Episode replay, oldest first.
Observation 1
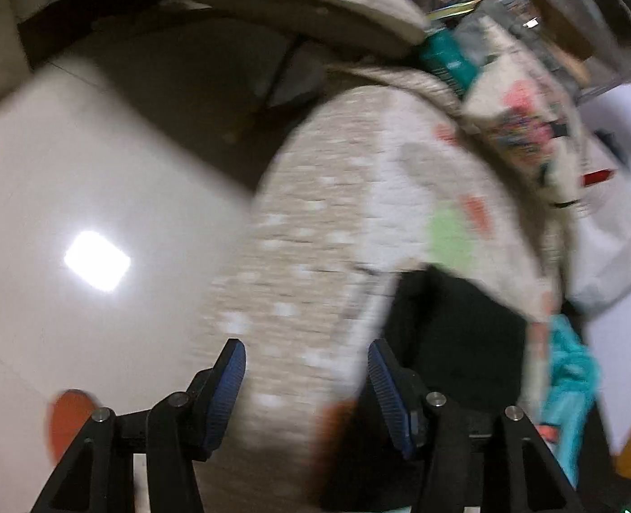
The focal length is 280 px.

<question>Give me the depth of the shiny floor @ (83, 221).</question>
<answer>38.1 centimetres.</answer>
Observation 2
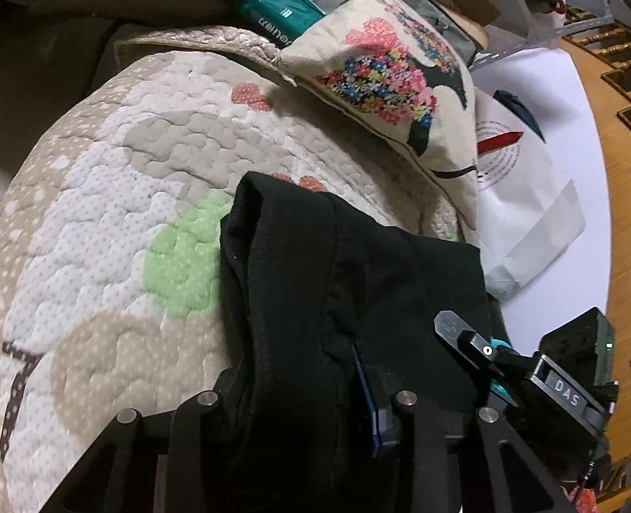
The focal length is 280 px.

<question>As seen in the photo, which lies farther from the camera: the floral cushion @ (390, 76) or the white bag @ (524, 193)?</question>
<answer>The white bag.</answer>
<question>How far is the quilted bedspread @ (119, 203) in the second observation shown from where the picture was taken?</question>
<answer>12.8 centimetres.</answer>
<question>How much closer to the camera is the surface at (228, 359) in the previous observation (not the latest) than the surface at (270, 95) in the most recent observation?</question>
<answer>16.1 centimetres.</answer>
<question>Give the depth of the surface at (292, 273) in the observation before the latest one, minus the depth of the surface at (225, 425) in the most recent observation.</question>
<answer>13.3 centimetres.</answer>
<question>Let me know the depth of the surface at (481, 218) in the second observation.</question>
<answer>51.7 centimetres.</answer>
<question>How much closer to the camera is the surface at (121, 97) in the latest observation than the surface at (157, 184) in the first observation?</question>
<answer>32.9 centimetres.</answer>
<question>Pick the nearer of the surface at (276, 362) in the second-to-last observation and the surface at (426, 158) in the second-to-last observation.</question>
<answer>The surface at (276, 362) in the second-to-last observation.</answer>
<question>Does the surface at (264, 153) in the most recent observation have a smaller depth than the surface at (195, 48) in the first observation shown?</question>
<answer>Yes.</answer>
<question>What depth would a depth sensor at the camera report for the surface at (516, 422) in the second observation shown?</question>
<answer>14.2 centimetres.</answer>
